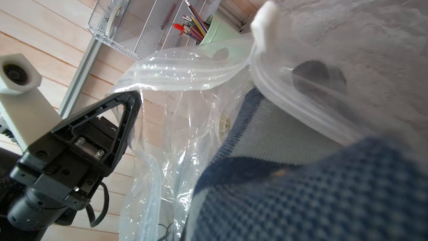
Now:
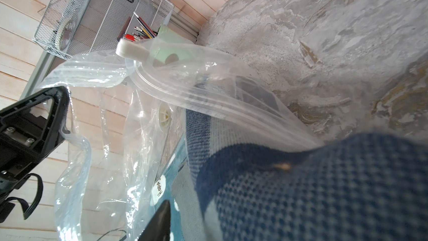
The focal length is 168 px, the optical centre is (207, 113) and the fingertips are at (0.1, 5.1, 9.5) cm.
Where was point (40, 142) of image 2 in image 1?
[110, 156]
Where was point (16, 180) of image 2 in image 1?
[89, 199]
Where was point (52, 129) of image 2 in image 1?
[123, 140]
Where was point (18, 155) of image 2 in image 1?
[88, 168]
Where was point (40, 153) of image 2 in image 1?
[111, 167]
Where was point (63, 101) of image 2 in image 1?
[135, 108]
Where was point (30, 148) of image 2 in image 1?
[101, 162]
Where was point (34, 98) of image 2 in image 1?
[104, 104]
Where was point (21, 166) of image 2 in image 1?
[91, 181]
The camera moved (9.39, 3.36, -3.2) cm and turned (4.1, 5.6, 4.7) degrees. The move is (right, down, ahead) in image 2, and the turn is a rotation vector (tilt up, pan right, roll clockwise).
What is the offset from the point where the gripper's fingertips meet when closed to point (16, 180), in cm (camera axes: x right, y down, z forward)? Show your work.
Match in image 1: (89, 199)
Lens distortion: small
Without the rotation = (89, 199) rotated by (-4.1, -5.6, -4.7) degrees = (66, 234)
Parallax in y = 234 - 180 = 54 px
Pixels from centre = 234 - 113 = 121 px
Depth = (focal length * move down - pixels from centre * move ahead) / parallax = (168 * 3.36 - 121 * (-3.2)) / 54 = (564.48 - (-387.2)) / 54 = 951.68 / 54 = 17.6 cm
Right of the camera: about -20.0 cm
Down from the camera: about 6.6 cm
Offset = (right, down, depth) - fingertips = (-20.0, 6.6, 17.6) - (0.1, 5.1, 9.5) = (-20.1, 1.5, 8.1) cm
Between the fingers? no
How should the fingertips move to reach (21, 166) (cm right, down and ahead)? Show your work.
Match in image 1: (91, 181)
Lens distortion: small
Without the rotation = (91, 181) rotated by (-4.1, -5.6, -4.7) degrees = (67, 213)
Parallax in y = 213 - 166 = 47 px
Pixels from centre = 213 - 113 = 100 px
Depth = (focal length * move down - pixels from centre * move ahead) / parallax = (168 * 3.36 - 100 * (-3.2)) / 47 = (564.48 - (-320)) / 47 = 884.48 / 47 = 18.8 cm
Right of the camera: about -20.9 cm
Down from the camera: about 5.6 cm
Offset = (right, down, depth) - fingertips = (-20.9, 5.6, 18.8) - (0.1, 5.1, 9.5) = (-21.0, 0.5, 9.3) cm
Between the fingers? no
